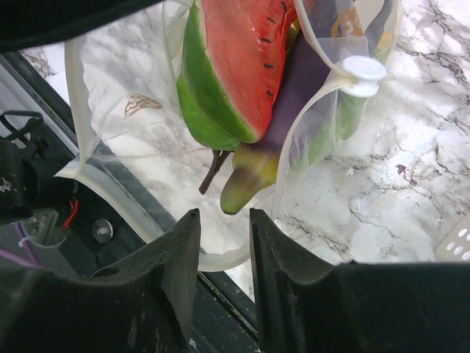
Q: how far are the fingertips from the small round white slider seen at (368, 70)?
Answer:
The small round white slider seen at (368, 70) is 91 millimeters away.
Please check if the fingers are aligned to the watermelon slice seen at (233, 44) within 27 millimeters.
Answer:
no
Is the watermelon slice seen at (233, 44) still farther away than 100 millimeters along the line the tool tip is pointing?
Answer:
no
